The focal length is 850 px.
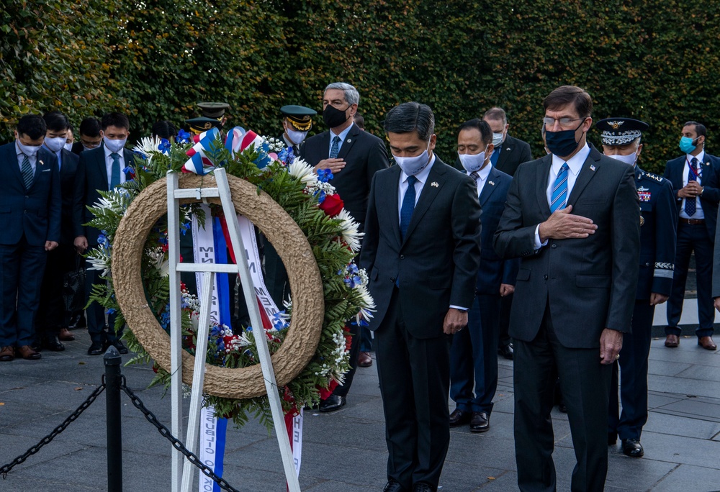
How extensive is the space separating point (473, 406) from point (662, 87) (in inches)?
548

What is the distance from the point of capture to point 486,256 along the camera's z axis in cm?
643

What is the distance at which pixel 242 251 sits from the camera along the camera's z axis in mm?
3629

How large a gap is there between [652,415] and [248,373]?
4.11 meters

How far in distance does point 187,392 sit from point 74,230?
513cm

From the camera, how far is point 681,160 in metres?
10.4

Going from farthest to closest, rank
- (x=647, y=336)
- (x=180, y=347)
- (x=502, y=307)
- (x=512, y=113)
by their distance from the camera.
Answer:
(x=512, y=113)
(x=502, y=307)
(x=647, y=336)
(x=180, y=347)

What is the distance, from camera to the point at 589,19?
17641 millimetres

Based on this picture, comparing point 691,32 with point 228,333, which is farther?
point 691,32

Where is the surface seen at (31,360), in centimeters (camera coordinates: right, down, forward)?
(-316, 110, 820)

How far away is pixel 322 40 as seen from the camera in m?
15.1

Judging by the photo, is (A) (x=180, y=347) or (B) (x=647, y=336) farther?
(B) (x=647, y=336)

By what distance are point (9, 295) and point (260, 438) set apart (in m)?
3.90

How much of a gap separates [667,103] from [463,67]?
4524 mm

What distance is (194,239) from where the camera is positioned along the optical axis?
13.5 ft

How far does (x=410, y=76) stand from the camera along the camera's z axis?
16.7m

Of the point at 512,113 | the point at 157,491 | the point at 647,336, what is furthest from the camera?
the point at 512,113

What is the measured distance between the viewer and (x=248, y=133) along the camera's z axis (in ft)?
12.6

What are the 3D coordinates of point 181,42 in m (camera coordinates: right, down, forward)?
(-2.62, -2.99, 12.48)

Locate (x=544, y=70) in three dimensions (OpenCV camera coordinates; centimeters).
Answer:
(387, -368, 1789)

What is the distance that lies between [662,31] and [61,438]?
15937mm

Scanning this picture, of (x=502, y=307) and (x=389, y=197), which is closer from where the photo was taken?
(x=389, y=197)

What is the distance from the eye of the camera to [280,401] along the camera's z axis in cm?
376
